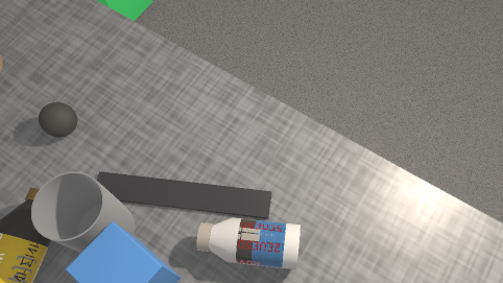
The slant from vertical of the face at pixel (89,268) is 90°.
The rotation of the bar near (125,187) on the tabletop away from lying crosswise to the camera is 8°.
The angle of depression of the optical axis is 64°.
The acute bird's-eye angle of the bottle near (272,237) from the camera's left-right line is 7°.
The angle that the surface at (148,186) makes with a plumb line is 90°.
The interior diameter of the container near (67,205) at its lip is 6 cm.
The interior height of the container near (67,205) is 9 cm.
